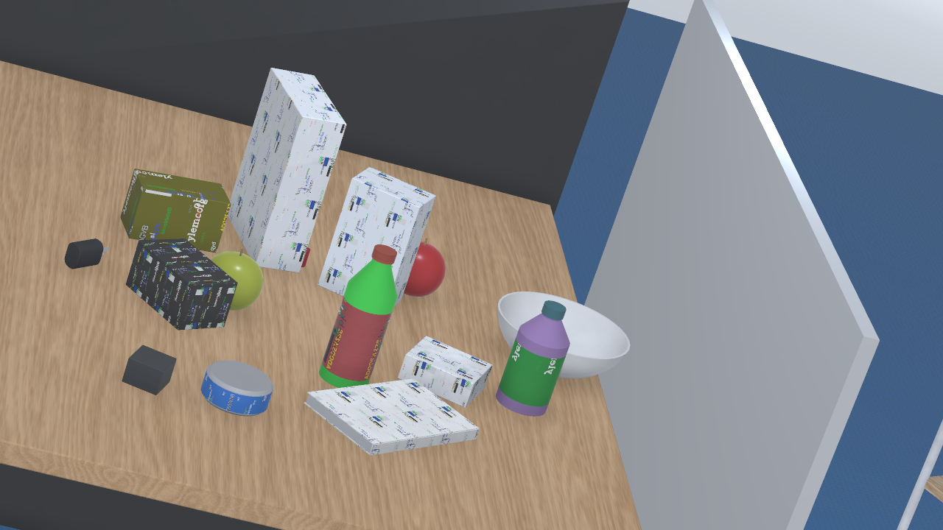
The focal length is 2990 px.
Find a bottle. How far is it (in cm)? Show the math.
Location: (535, 362)
Opposite edges: (517, 412), (556, 302)
Size in the image = sqrt((556 - 517)^2 + (412 - 302)^2) = 117 px
Physical size ≈ 15.4 cm
Depth = focal length * physical size / size in the image = 2990 * 15.4 / 117 = 393.6 cm
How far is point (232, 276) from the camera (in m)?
3.866
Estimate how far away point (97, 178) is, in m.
4.176
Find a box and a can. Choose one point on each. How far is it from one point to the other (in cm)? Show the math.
Box: at (285, 169), depth ≈ 401.4 cm
Can: at (236, 388), depth ≈ 362.2 cm
Difference in the image plane ≈ 28.0 cm
Depth difference = 401.4 - 362.2 = 39.2 cm
Straight-line distance = sqrt(difference in the image plane^2 + depth difference^2) = sqrt(28.0^2 + 39.2^2) = 48.2 cm
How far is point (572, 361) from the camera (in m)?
3.982
